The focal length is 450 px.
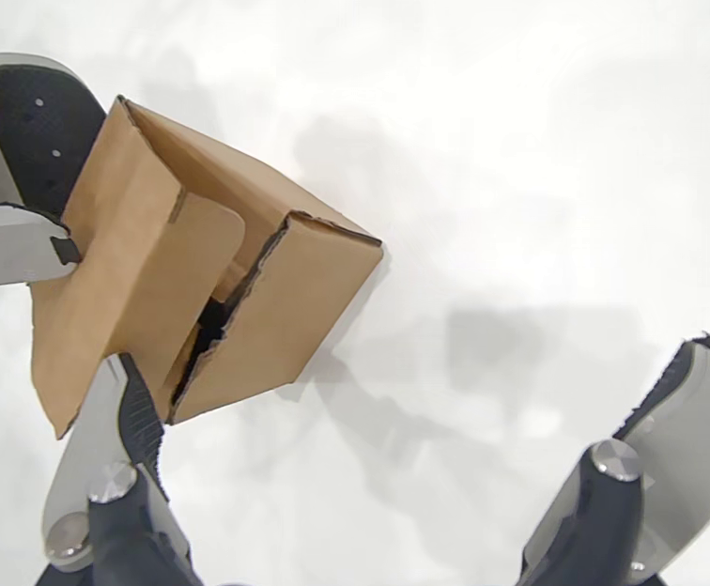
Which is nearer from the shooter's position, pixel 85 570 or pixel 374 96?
pixel 85 570

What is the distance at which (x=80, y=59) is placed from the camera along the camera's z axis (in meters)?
0.274

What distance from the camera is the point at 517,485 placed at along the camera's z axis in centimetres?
17.9

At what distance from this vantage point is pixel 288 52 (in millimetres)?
219

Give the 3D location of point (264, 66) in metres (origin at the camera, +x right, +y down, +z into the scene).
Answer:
(-0.044, -0.109, 0.224)

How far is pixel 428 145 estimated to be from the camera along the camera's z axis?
0.193 m

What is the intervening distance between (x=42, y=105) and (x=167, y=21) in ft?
0.393

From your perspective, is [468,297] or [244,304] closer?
[244,304]

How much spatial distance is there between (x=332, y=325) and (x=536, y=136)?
0.116m

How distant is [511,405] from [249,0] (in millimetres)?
227

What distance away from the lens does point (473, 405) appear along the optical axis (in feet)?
0.609

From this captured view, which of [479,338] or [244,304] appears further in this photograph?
[479,338]

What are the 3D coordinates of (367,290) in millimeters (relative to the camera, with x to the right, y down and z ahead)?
(5, -1, 204)

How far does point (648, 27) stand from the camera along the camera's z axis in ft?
0.523

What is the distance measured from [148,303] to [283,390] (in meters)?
0.111

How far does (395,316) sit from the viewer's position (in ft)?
0.653

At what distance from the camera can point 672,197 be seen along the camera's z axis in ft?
0.513

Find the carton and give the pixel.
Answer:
(209, 289)
